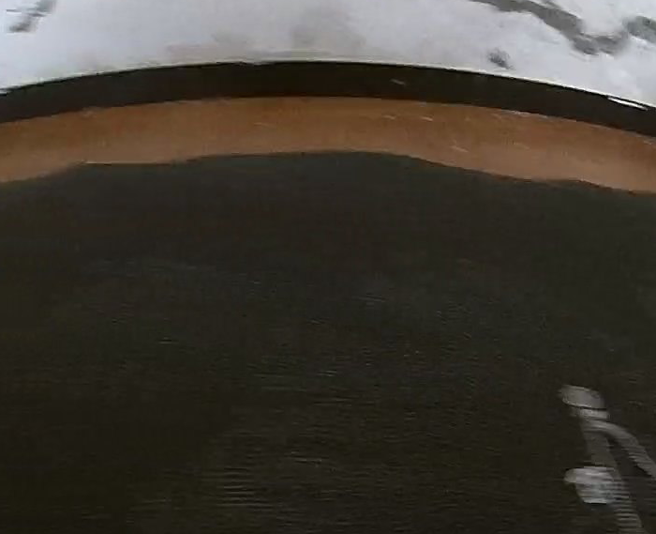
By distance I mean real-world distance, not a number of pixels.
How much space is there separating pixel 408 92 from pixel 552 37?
0.455 meters

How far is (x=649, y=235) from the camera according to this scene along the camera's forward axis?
368 millimetres

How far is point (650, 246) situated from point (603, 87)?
1446 mm

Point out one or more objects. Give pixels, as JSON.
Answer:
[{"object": "chain", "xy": [652, 515]}]

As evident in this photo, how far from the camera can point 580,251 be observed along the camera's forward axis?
0.337 m

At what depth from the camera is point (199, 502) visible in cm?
19.6

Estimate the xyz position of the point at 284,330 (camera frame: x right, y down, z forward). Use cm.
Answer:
(-2.0, 2.9, 26.5)

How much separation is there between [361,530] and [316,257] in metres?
0.153

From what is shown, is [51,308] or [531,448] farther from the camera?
[51,308]

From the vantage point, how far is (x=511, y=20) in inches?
56.08

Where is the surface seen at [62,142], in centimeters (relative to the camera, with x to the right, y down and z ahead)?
(-65.2, -34.4, 132.8)

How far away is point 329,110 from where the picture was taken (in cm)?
147.3

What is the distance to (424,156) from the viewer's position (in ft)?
4.366

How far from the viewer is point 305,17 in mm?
1392

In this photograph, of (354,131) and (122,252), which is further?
(354,131)

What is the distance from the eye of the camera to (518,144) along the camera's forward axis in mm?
1445

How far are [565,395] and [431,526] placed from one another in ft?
0.322

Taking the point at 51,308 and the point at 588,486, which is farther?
the point at 51,308
